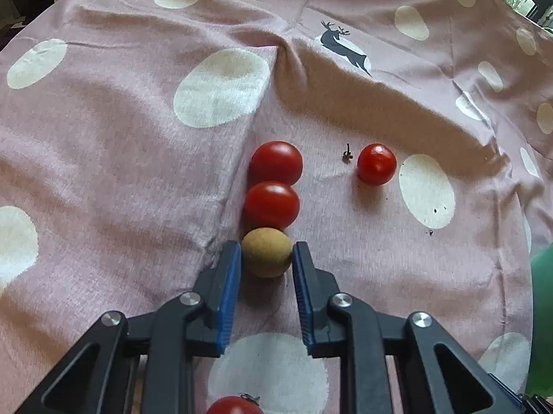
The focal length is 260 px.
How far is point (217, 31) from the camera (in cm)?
19.9
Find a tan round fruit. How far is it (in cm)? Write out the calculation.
Position in the image: (267, 248)
Endpoints: (266, 227), (266, 277)
Size in pixels = 277 - 227 = 50 px
True size: about 2.3 cm
Distance = focal length * true size / size in pixels = 260 * 2.3 / 50 = 12.0 cm
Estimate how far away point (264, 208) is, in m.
0.128
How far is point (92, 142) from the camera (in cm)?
13.9
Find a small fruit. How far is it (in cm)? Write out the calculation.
Position in the image: (274, 159)
Endpoints: (251, 158), (302, 165)
Size in pixels = sqrt((302 - 251)^2 + (165 - 158)^2) = 51 px
True size: about 2.9 cm
Distance = focal length * true size / size in pixels = 260 * 2.9 / 51 = 14.8 cm
